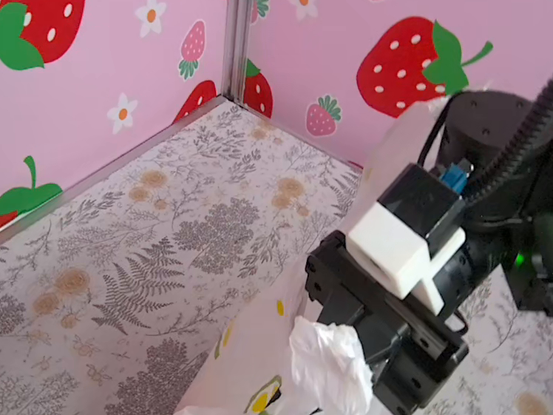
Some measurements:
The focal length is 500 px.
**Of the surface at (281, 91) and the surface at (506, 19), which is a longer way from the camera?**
the surface at (281, 91)

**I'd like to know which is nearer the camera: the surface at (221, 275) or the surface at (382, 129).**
the surface at (221, 275)

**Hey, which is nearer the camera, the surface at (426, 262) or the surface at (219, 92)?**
the surface at (426, 262)

